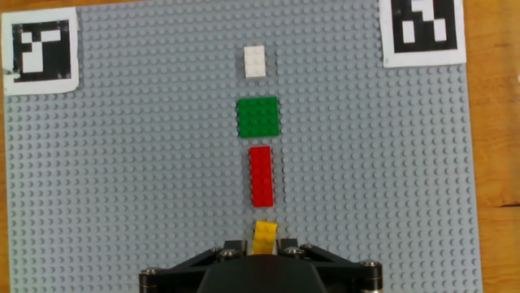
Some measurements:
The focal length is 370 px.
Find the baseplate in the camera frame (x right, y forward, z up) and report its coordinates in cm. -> (-11.0, 30.1, -2.7)
